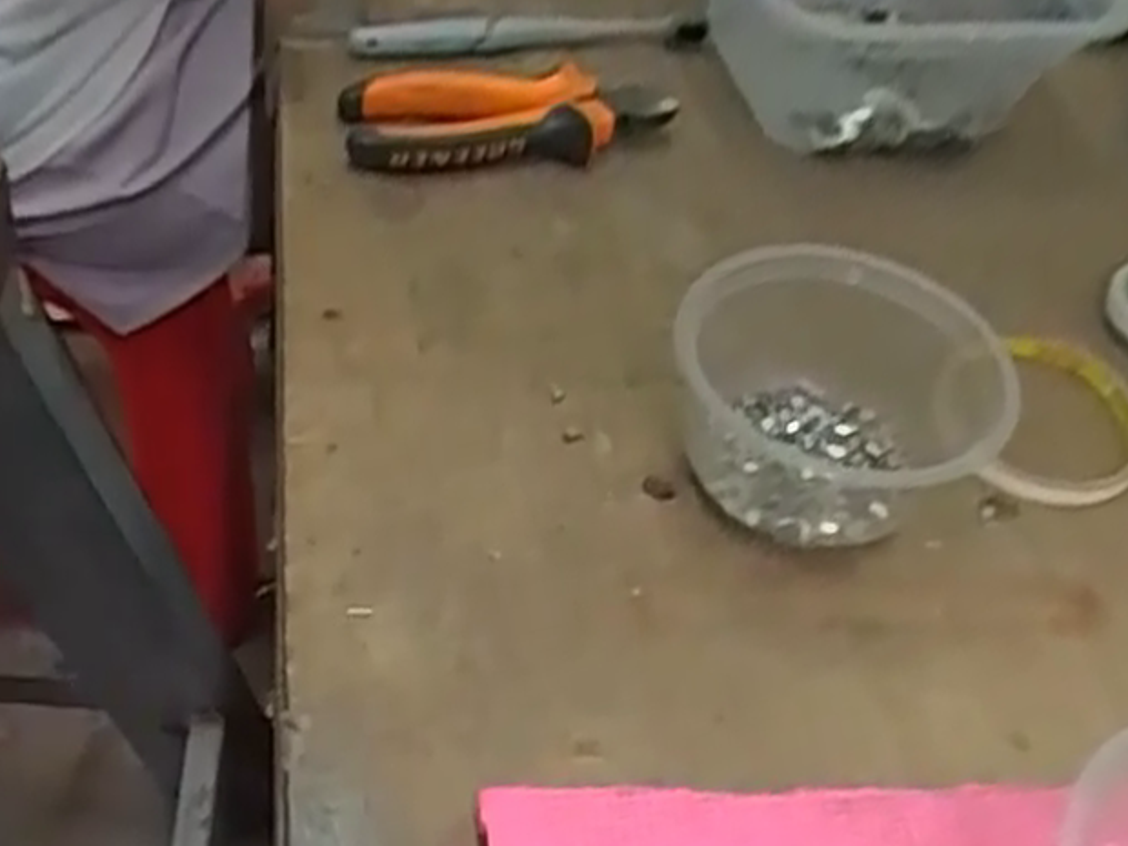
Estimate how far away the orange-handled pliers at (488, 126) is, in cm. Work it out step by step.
Edge pixels: (341, 118), (680, 107)
Real size across the line of sight ≈ 15.5 cm
Size in pixels = sqrt((680 - 341)^2 + (118 - 107)^2) = 339 px
Focal length ≈ 1410 px
Distance = focal length * real size / size in pixels = 1410 * 15.5 / 339 = 64.5 cm
